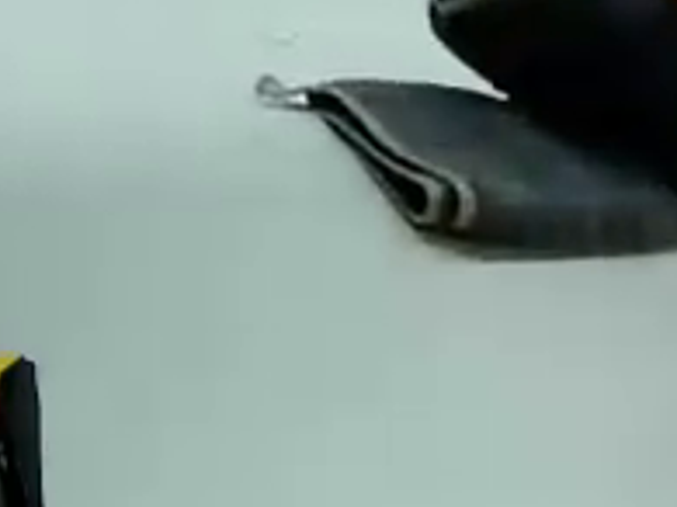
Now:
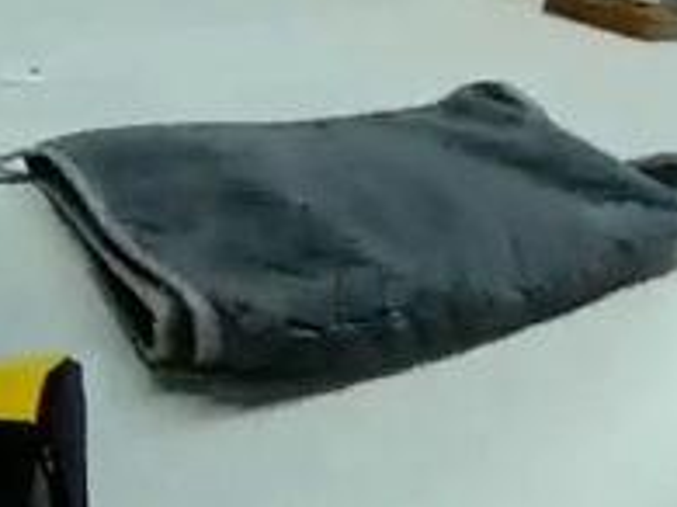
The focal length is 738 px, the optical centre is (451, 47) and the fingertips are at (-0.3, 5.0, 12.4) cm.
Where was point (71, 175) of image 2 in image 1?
[351, 105]
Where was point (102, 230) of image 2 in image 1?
[379, 143]
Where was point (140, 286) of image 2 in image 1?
[414, 175]
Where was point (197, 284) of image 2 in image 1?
[462, 174]
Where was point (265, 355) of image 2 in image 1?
[508, 227]
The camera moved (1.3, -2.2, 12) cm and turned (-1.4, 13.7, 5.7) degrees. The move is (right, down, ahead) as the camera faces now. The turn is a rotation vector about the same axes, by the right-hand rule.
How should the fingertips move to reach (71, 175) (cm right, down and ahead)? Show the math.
In image 1: (351, 105)
Lens distortion: too large to triangulate
Depth: about 29.2 cm
Right of the camera: about -16.8 cm
Down from the camera: about 5.6 cm
From the fingertips = (right, down, depth) - fingertips = (-16.8, 5.6, 29.2) - (-0.3, 5.0, 12.4) = (-16.5, 0.6, 16.8) cm
Between the fingers? no
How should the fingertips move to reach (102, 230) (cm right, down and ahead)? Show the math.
In image 1: (379, 143)
Lens distortion: too large to triangulate
Depth: about 26.6 cm
Right of the camera: about -14.0 cm
Down from the camera: about 7.4 cm
From the fingertips = (right, down, depth) - fingertips = (-14.0, 7.4, 26.6) - (-0.3, 5.0, 12.4) = (-13.7, 2.4, 14.2) cm
Between the fingers? no
